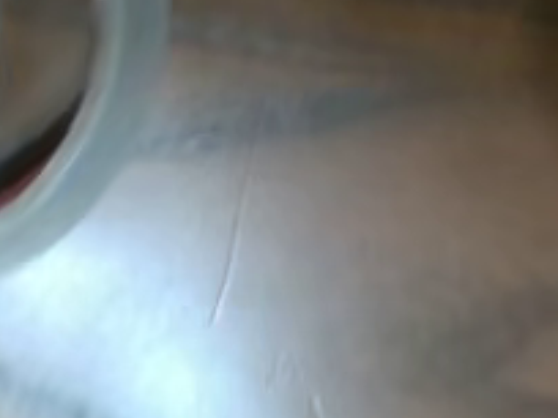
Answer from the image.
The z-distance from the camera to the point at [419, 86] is 5.4in.
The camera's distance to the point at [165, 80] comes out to 5.3in.
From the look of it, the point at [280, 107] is 5.4in from the camera.
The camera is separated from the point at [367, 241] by 5.7in.
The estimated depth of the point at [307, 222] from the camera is 5.7in.
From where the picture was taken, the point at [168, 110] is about 5.4in away.
